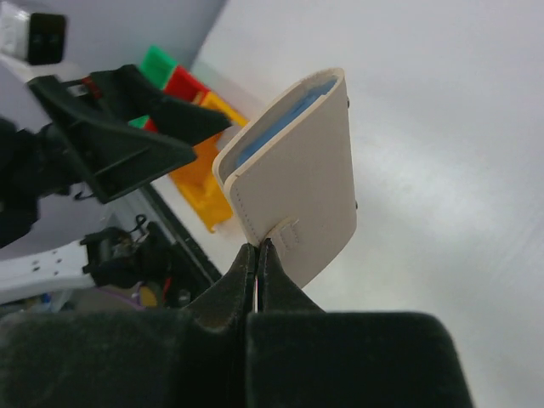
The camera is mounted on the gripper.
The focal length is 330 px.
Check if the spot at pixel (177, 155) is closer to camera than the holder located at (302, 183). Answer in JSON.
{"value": false}
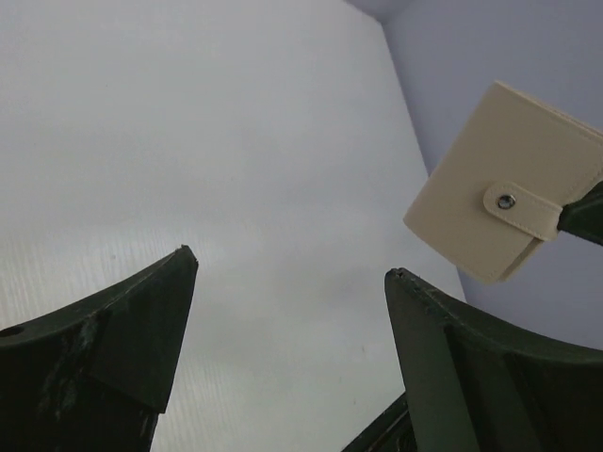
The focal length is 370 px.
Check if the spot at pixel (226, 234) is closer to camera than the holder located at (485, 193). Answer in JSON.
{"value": false}
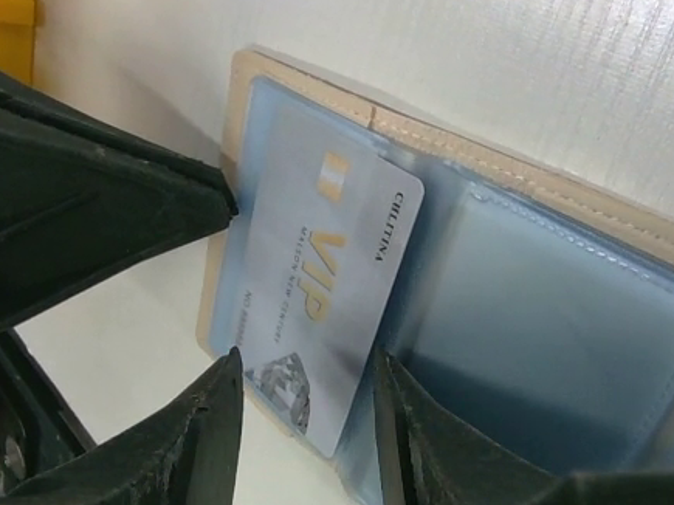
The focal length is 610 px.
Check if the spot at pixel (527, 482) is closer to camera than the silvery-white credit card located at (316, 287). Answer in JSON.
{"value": true}
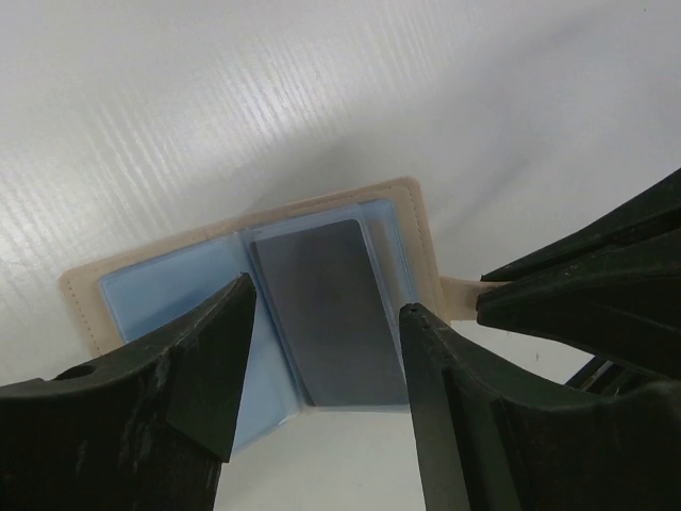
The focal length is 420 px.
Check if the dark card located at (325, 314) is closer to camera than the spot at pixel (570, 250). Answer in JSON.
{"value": false}
